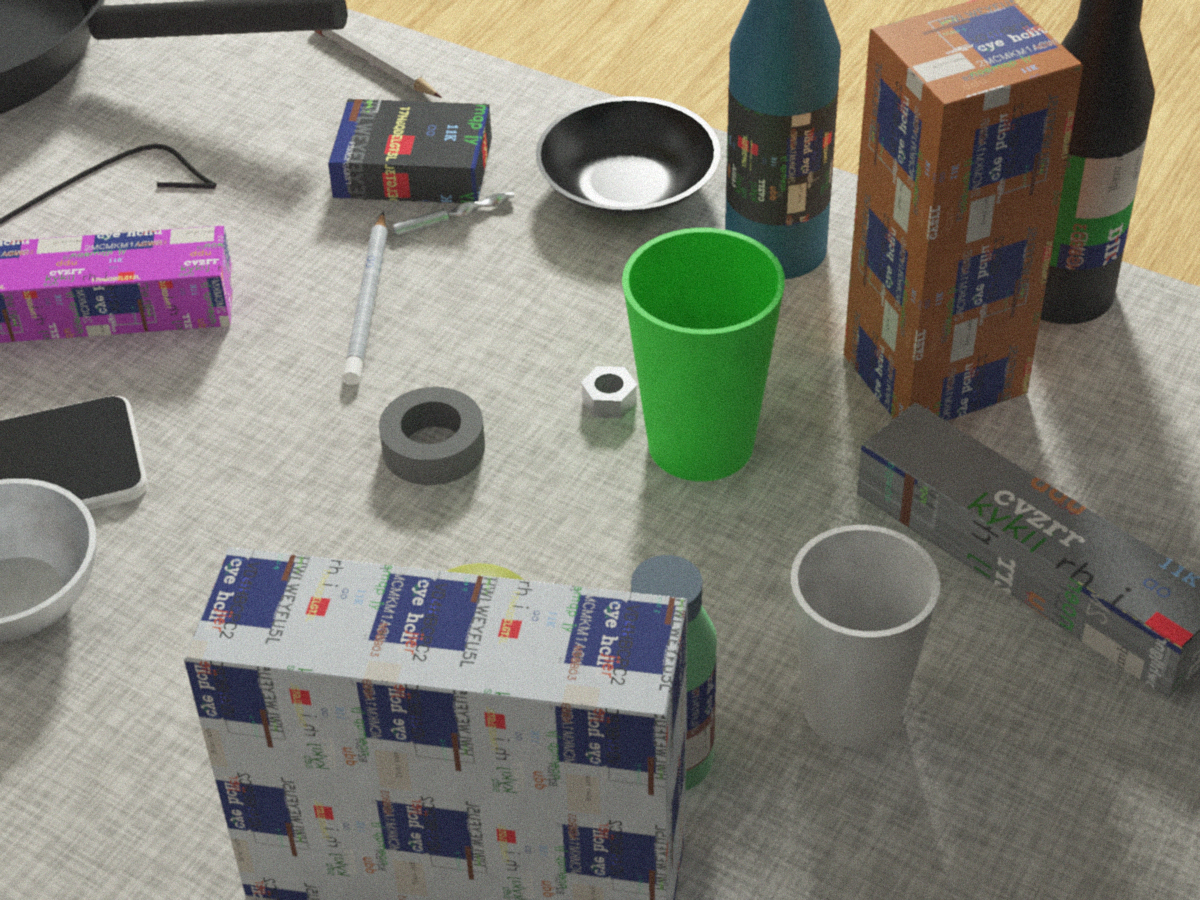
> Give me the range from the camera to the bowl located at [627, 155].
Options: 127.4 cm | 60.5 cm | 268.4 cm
127.4 cm
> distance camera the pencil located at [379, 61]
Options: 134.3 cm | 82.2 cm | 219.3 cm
134.3 cm
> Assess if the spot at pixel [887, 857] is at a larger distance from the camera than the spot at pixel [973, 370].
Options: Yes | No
No
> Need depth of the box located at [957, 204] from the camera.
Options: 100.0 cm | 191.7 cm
100.0 cm
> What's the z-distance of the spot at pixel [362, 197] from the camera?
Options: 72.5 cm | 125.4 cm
125.4 cm
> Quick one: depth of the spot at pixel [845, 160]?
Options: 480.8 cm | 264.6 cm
264.6 cm
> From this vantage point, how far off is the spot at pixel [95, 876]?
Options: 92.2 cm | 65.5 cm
92.2 cm
